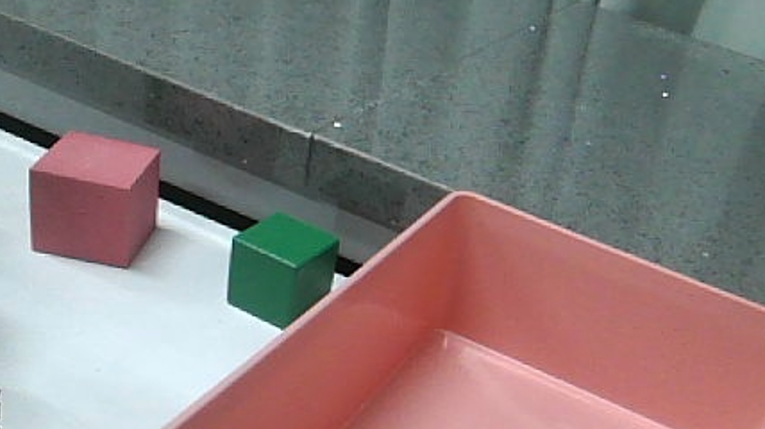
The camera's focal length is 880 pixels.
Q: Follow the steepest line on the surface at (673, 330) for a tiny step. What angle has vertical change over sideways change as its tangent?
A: 90 degrees
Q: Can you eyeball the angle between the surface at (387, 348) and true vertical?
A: 4 degrees
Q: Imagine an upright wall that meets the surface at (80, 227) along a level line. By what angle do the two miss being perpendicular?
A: 89 degrees
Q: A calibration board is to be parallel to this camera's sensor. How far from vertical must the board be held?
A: 28 degrees
